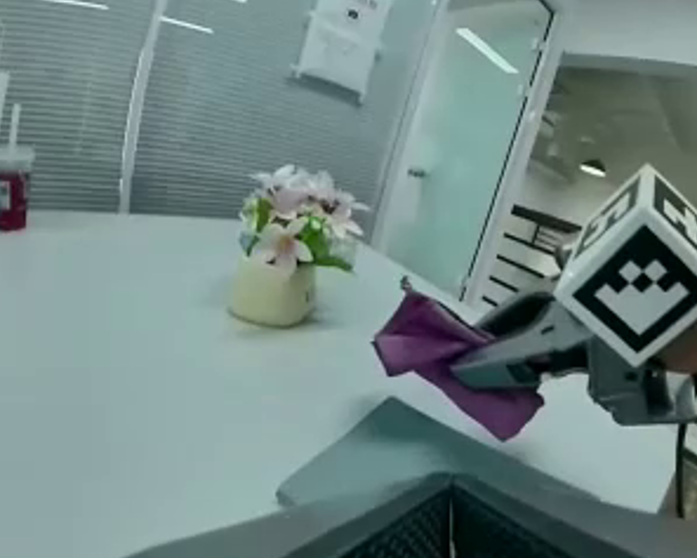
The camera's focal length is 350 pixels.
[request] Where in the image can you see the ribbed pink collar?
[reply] not found
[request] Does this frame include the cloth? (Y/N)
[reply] Y
